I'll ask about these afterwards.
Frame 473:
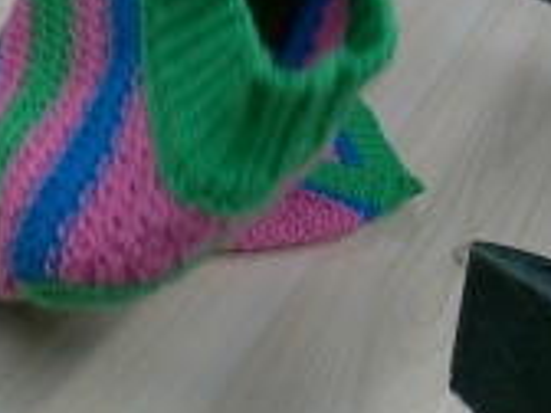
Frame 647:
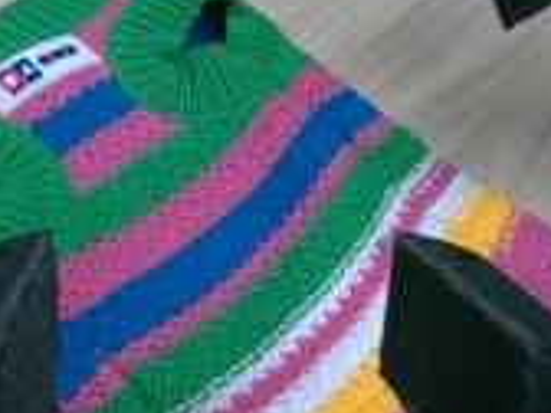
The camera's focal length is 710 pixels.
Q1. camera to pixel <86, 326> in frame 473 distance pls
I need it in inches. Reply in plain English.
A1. The camera's distance to pixel <86, 326> in frame 473 comes out to 6.8 inches.

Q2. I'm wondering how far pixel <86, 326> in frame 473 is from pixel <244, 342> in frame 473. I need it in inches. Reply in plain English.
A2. Straight-line distance, pixel <244, 342> in frame 473 to pixel <86, 326> in frame 473: 1.6 inches.

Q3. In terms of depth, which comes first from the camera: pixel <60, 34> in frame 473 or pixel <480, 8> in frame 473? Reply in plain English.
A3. The nearer to the camera, of pixel <60, 34> in frame 473 and pixel <480, 8> in frame 473, is pixel <60, 34> in frame 473.

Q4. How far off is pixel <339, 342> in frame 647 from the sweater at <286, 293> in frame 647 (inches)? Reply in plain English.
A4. Straight-line distance, the sweater at <286, 293> in frame 647 to pixel <339, 342> in frame 647: 0.7 inches.

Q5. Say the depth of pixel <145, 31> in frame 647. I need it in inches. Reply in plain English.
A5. The camera sees pixel <145, 31> in frame 647 at a depth of 9.1 inches.

